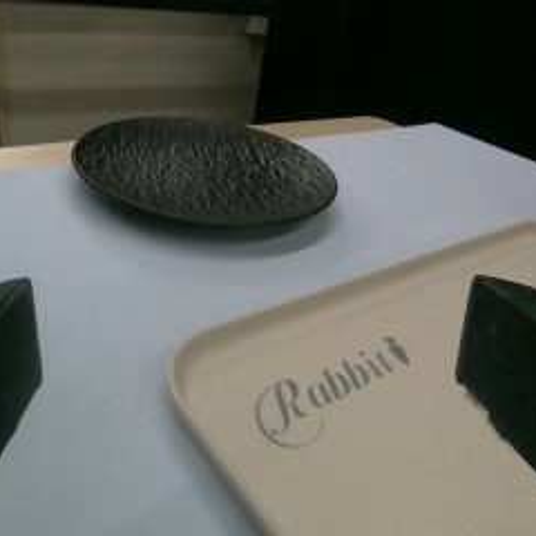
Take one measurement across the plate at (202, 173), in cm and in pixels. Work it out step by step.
Actual size ~ 19.9 cm
Edges: (72, 154), (335, 189)
Size in the image = sqrt((335 - 72)**2 + (189 - 154)**2) = 265 px
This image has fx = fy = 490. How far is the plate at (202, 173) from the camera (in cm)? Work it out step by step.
Depth = focal length * actual size / size in the image = 490 * 19.9 / 265 = 36.8 cm
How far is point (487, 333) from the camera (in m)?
0.085
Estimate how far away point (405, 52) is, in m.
1.314
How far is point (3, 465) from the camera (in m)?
0.170
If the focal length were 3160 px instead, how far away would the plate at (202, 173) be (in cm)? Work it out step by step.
Depth = focal length * actual size / size in the image = 3160 * 19.9 / 265 = 237.3 cm
